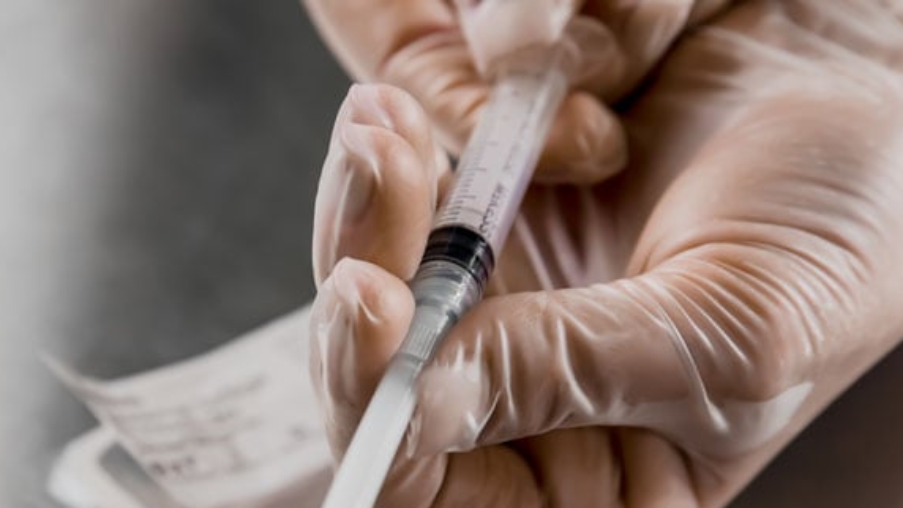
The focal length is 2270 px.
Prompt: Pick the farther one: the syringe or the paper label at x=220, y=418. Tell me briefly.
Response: The paper label, I'd say.

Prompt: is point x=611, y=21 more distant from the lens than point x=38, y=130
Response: no

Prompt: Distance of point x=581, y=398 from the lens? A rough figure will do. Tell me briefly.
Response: Depth: 0.41 m.

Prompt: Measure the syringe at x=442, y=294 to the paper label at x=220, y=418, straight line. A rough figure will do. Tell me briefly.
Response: That's roughly 0.12 m.

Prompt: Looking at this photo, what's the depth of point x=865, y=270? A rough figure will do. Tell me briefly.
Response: I'd estimate 0.43 m.

